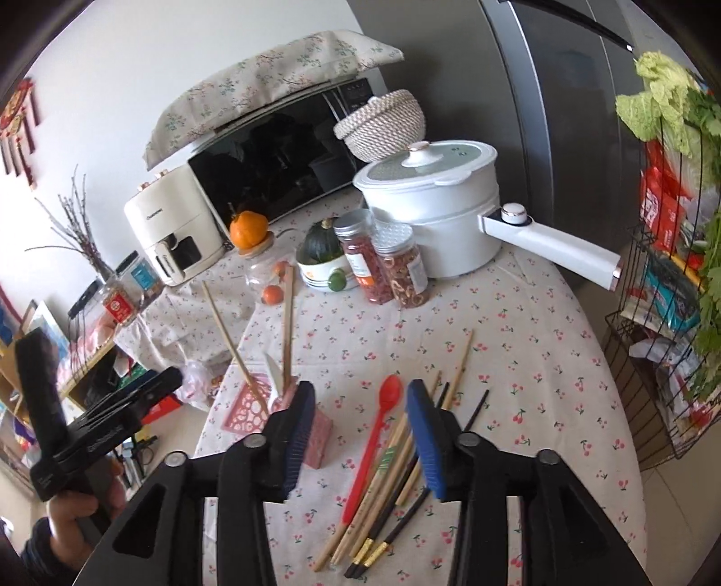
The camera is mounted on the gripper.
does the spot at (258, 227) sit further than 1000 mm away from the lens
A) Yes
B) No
B)
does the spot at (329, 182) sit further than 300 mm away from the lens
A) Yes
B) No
A)
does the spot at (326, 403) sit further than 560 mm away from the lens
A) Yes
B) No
B)
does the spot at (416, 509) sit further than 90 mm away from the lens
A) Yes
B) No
A)
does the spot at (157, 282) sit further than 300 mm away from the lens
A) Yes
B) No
A)
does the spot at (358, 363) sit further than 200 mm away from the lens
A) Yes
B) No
A)
